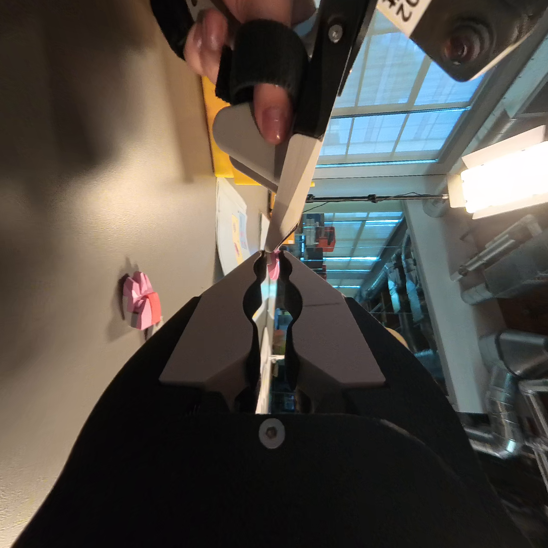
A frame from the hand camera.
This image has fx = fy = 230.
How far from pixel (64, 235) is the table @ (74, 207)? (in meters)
about 0.013 meters
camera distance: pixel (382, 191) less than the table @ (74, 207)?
no
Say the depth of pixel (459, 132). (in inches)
about 117.3 inches
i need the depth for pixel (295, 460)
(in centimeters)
about 4.6 centimeters
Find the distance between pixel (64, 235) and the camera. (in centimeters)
about 9.1 centimeters
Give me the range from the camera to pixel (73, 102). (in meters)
about 0.093 meters
